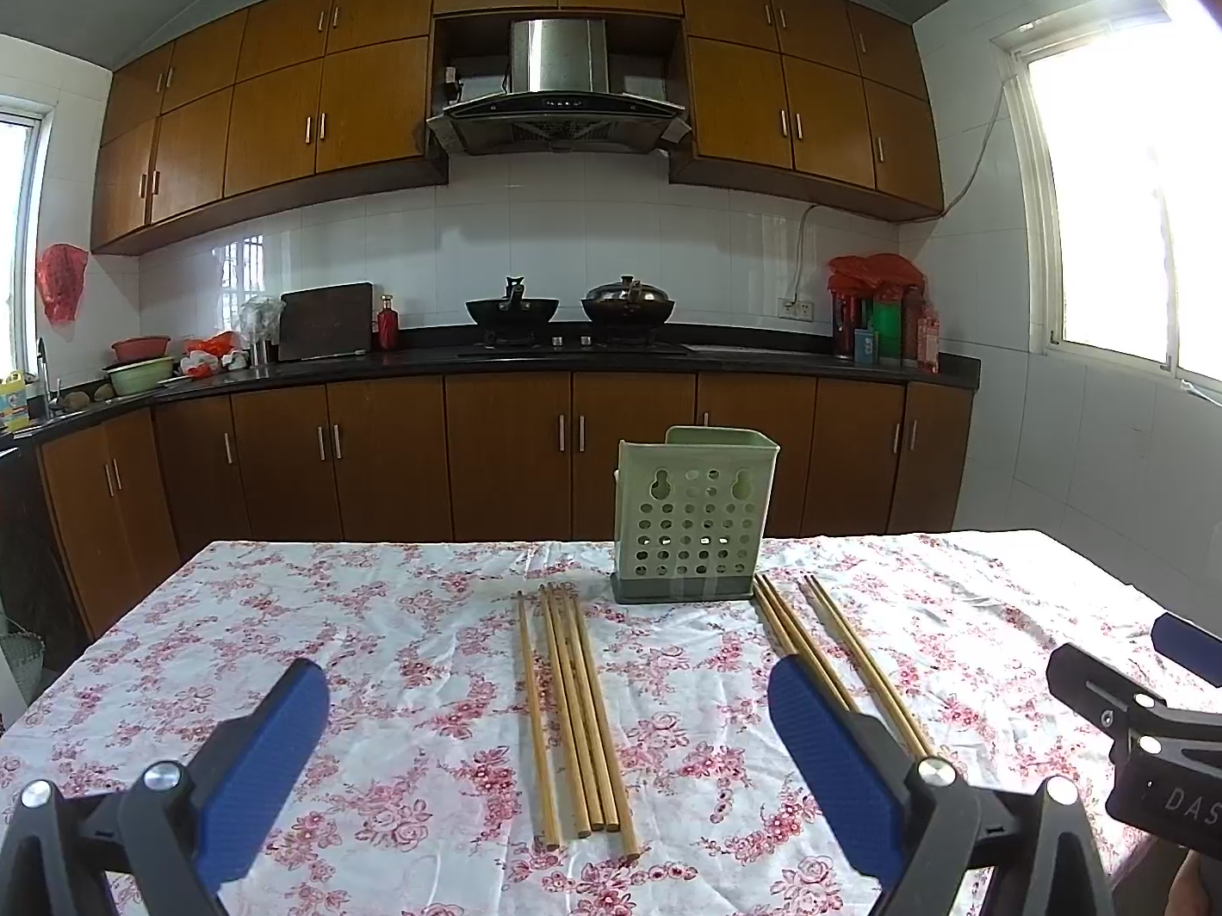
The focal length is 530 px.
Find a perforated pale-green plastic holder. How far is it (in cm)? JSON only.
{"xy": [695, 493], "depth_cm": 42.3}
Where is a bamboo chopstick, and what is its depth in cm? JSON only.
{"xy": [552, 835], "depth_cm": 23.1}
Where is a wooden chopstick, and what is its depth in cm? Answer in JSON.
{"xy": [595, 687], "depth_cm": 34.4}
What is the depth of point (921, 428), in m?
1.56
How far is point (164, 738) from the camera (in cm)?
26.4
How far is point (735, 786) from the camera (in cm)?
25.8
